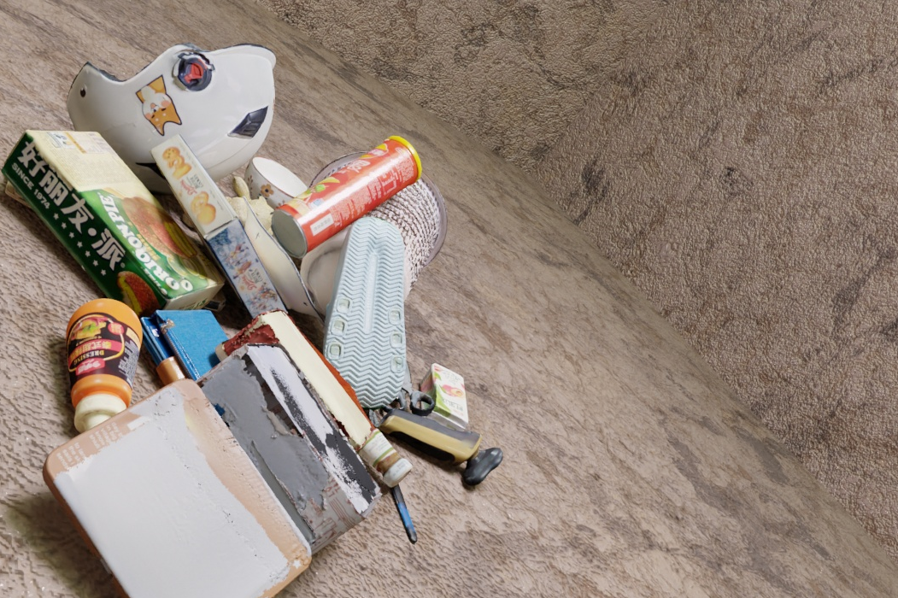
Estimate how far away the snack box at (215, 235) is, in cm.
93.3
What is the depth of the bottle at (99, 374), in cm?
68.1
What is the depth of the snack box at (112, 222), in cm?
85.6
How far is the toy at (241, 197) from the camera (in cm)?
111.8
